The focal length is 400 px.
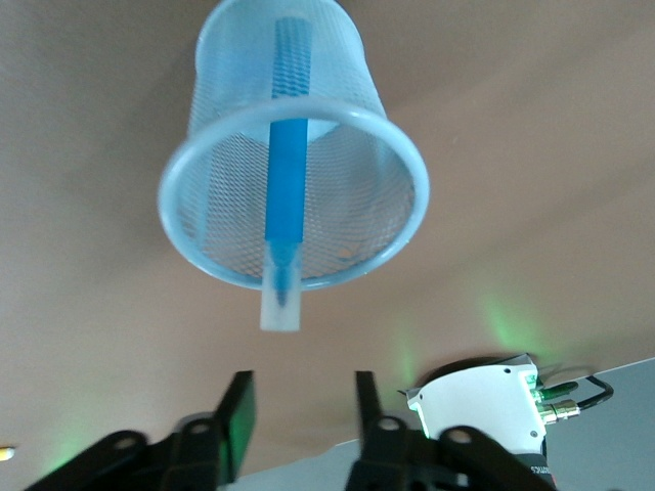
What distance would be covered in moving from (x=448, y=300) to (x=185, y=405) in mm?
377

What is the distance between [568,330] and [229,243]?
18.65 inches

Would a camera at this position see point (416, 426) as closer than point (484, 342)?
No

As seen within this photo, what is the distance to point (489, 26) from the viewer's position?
188 millimetres

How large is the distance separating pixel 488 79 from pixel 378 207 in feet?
0.353

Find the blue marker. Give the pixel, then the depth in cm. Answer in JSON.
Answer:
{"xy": [287, 195], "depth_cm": 15.5}

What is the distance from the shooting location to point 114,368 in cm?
42.1

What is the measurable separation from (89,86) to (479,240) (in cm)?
27.9

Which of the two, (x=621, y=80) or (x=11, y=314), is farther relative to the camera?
(x=11, y=314)

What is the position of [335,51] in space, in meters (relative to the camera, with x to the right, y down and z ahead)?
(0.002, -0.068, 0.137)

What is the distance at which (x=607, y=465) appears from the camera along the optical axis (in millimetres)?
644

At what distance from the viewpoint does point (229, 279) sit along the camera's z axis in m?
0.159

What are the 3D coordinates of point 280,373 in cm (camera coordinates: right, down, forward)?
(-6.0, 15.4, 48.1)

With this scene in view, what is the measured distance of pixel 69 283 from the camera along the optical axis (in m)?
0.303

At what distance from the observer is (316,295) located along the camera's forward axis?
354mm

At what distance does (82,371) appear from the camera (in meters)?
0.419

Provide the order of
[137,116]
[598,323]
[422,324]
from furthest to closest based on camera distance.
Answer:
[598,323] → [422,324] → [137,116]

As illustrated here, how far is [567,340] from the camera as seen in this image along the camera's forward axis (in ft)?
1.648
